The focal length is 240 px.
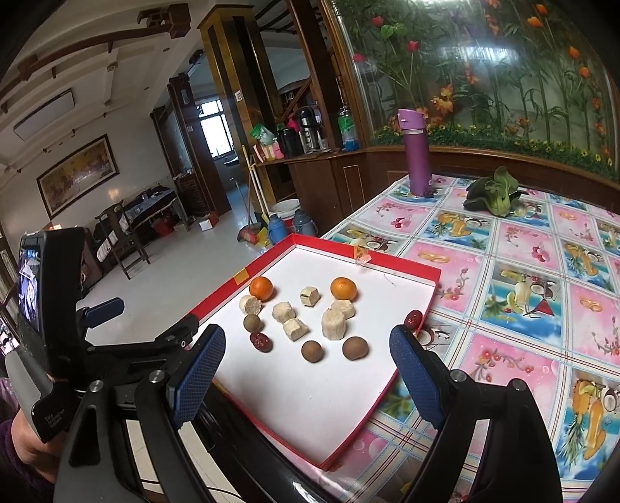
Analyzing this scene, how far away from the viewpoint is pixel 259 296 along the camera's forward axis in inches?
12.17

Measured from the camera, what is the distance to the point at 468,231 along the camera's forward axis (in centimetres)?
35.6

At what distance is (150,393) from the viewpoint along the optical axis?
2.39 inches

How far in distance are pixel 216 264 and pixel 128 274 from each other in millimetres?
1688

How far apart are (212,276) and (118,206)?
1.855 metres

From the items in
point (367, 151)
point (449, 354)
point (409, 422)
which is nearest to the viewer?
point (409, 422)

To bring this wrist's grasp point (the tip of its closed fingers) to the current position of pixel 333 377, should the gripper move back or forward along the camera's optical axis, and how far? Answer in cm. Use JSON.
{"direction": "forward", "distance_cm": 8.0}

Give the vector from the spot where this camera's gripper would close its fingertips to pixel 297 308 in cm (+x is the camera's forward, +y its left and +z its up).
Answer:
(16.9, 1.3, -2.3)

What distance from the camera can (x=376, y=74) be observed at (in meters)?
1.068

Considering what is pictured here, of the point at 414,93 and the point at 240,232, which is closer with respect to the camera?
the point at 414,93

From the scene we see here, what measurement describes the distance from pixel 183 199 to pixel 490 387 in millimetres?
4649

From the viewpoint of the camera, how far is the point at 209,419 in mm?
193

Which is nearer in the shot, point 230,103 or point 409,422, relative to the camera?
point 409,422

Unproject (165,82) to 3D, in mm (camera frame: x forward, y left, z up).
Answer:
(2454, 2234, 2841)

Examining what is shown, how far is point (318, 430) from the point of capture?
0.168 meters

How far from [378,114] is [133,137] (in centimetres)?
463.6

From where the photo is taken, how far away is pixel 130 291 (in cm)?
217.8

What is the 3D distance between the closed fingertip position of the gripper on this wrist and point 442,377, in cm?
7.7

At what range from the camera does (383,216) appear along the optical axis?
0.475 meters

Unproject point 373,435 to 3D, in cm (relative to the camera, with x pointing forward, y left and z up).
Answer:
(15.4, -5.5, -14.5)

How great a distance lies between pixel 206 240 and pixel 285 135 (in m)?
1.770

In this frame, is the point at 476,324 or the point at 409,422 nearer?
the point at 409,422

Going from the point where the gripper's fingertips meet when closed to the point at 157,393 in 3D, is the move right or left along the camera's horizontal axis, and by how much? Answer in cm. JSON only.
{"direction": "left", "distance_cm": 5.3}

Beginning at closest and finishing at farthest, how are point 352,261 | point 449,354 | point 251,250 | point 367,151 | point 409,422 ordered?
point 409,422 < point 449,354 < point 352,261 < point 367,151 < point 251,250

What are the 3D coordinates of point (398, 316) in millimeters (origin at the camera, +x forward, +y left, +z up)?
(254, -105, -62)

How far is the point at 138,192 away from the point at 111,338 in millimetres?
3369

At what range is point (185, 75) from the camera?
7.723 feet
